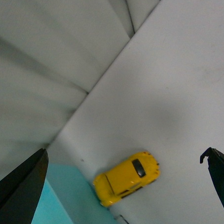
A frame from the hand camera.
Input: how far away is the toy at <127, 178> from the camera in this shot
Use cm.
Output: Its depth is about 26.8 centimeters.
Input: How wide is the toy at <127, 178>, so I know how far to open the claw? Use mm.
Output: Probably around 45 millimeters.
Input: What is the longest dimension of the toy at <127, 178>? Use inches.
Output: Somewhere around 4.0 inches.
